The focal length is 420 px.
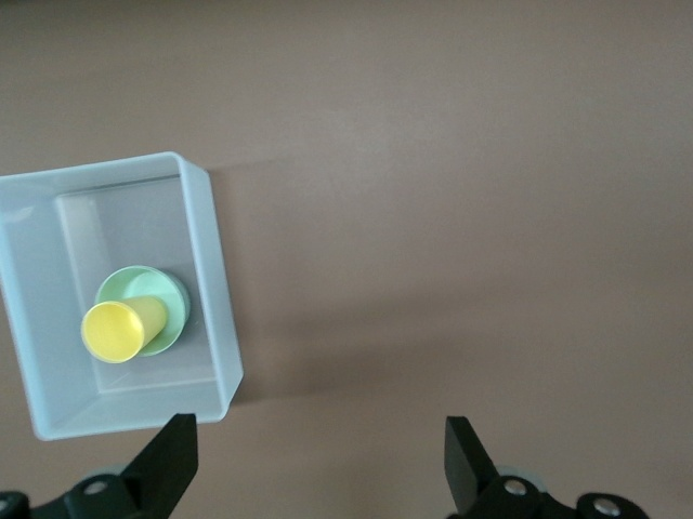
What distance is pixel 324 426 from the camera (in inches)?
24.36

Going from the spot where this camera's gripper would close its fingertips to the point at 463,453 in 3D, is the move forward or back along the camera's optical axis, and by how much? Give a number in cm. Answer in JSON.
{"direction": "back", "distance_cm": 4.2}

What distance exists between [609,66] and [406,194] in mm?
306

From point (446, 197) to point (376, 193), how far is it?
9.5 centimetres

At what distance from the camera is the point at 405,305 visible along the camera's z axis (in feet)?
1.934

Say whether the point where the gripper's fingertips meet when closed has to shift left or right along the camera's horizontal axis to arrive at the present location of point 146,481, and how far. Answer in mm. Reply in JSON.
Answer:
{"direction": "left", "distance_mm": 46}

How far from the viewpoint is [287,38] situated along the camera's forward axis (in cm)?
54.9

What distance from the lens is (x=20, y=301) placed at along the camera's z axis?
50.9 cm

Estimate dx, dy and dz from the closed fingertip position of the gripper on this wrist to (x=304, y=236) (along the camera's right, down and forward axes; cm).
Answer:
(-5.2, -10.1, 41.8)

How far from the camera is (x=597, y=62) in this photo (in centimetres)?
53.8

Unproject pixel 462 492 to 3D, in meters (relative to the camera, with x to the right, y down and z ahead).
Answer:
(0.034, 0.069, 0.126)

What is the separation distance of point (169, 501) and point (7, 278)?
1.694ft

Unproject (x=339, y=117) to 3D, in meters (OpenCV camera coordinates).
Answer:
(-0.014, -0.196, 0.560)

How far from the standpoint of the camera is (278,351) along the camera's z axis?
0.607 meters

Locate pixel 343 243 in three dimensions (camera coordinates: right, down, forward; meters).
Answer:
(-0.008, -0.028, 0.582)

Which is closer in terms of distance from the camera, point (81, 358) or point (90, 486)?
point (90, 486)

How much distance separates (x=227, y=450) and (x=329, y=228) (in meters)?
0.370

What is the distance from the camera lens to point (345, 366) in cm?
60.5

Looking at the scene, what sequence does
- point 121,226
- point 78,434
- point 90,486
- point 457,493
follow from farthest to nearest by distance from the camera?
point 121,226
point 78,434
point 457,493
point 90,486

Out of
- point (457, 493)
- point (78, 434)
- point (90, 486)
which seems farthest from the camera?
point (78, 434)

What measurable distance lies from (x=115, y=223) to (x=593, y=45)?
68.5 cm

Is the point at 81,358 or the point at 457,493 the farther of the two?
the point at 81,358

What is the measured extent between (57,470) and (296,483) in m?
0.373

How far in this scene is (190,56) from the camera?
0.557 metres

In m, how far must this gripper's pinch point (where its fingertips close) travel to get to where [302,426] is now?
0.493

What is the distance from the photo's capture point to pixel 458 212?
570 millimetres

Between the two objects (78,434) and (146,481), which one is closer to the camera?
(146,481)
